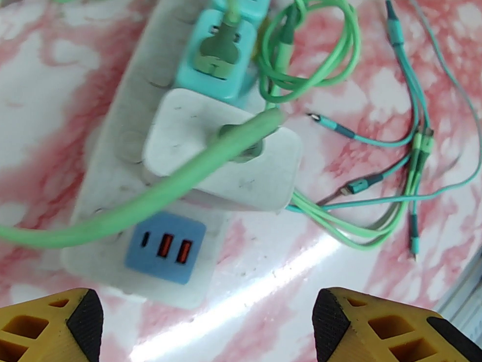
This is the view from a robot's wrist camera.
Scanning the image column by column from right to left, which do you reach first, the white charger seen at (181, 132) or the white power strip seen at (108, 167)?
the white charger

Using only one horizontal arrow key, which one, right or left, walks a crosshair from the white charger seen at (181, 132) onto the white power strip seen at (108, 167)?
left

